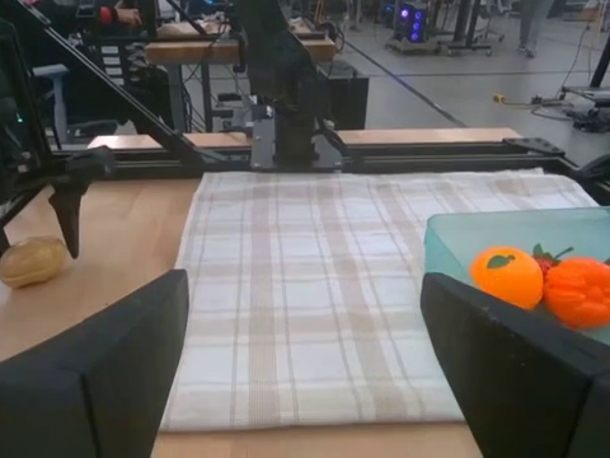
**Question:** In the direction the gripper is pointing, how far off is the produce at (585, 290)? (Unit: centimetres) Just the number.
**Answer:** 17.1

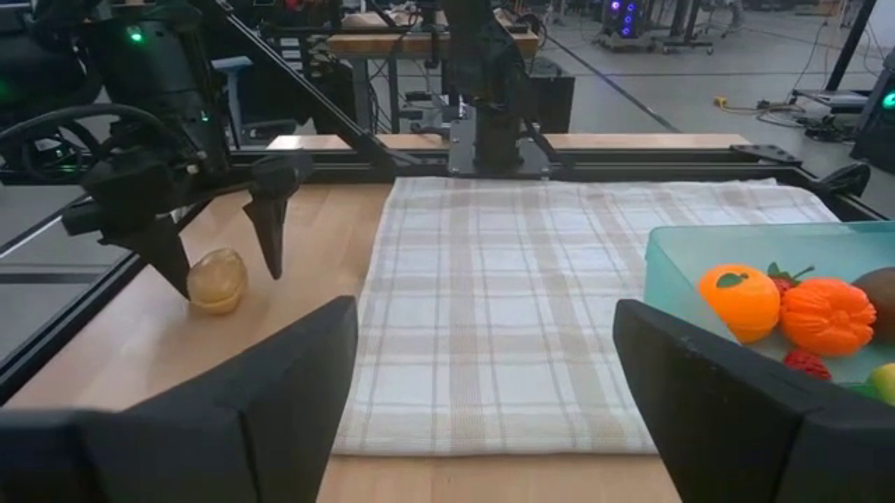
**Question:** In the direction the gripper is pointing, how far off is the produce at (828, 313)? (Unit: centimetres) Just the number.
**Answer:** 16.6

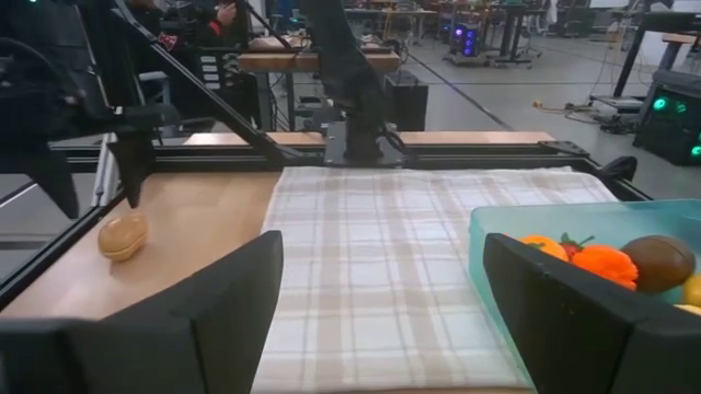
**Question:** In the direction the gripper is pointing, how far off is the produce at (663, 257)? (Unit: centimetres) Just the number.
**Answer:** 18.4

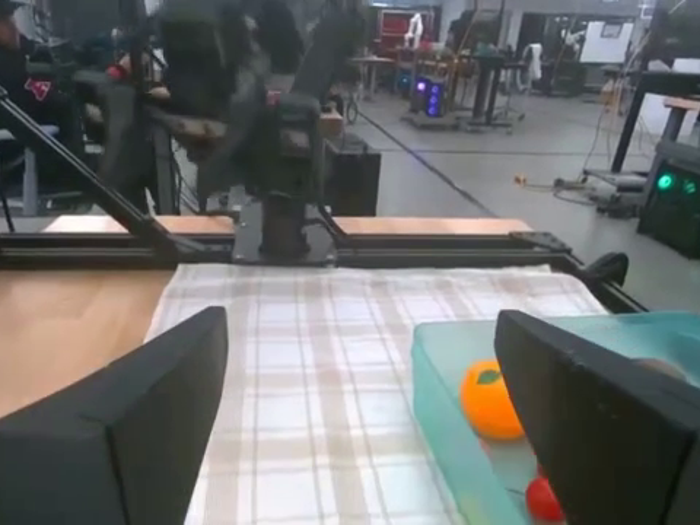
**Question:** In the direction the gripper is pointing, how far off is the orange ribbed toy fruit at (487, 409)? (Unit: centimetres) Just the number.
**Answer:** 17.0

